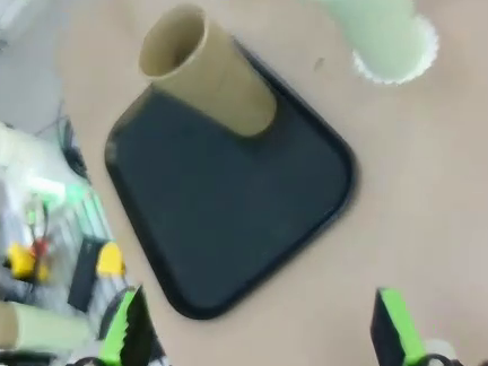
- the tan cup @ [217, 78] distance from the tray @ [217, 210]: 6 inches.
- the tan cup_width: 3 inches.
